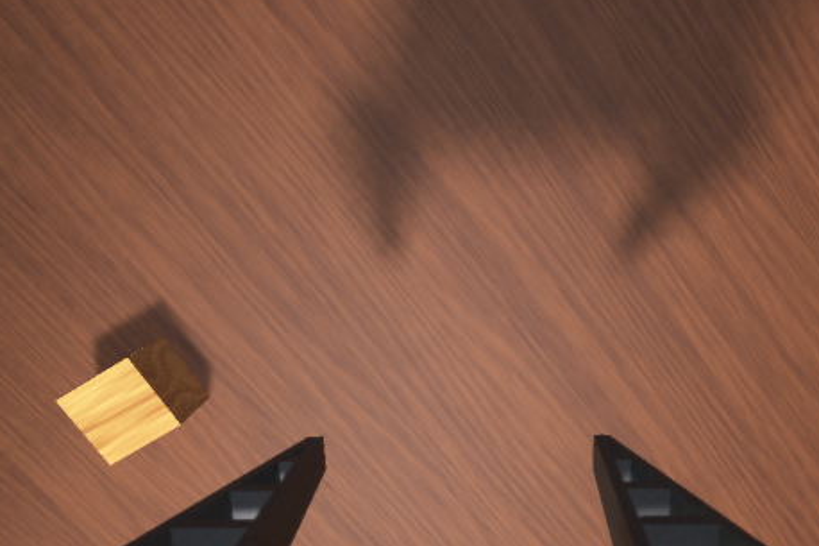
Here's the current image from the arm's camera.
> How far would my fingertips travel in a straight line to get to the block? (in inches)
4.4 inches
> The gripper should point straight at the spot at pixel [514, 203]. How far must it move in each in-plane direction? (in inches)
0.6 inches right, then 2.2 inches up
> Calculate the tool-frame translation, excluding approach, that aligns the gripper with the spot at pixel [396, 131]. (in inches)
0.9 inches left, then 3.1 inches up
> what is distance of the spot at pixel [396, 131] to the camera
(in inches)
7.5 inches
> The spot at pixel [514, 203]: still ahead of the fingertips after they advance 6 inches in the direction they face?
no
